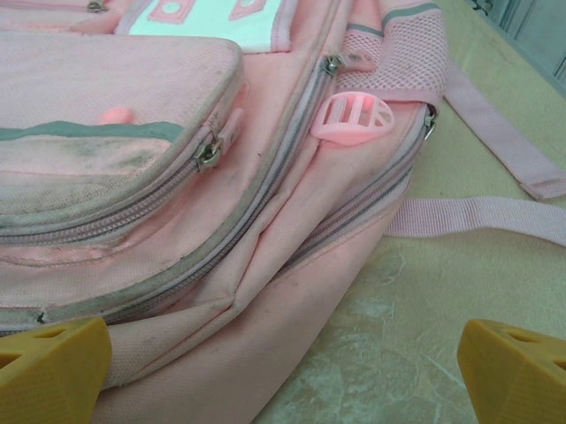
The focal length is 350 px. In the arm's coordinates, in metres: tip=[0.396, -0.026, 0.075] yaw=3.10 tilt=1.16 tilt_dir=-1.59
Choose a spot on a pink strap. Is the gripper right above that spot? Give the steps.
Pink strap: pixel (496, 215)
Going straight down, the gripper lands at: (290, 383)
Error right in the picture ≈ 0.110 m
Error up in the picture ≈ 0.082 m
Picture right, in the arm's axes = (cos(yaw), sin(yaw)) = (cos(3.10), sin(3.10)) = (-0.999, 0.042)
Picture up, in the arm's axes = (-sin(yaw), cos(yaw)) = (-0.042, -0.999)
Move = error right * picture right + error up * picture up = 0.110 * (-0.999, 0.042) + 0.082 * (-0.042, -0.999) = (-0.113, -0.077) m
Target = tip + move = (0.396, -0.026) + (-0.113, -0.077) = (0.283, -0.103) m
Length of the move = sqrt((-0.113)^2 + (-0.077)^2) = 0.137 m
Lined up (within 0.02 m)? 0.137 >= 0.02, so no
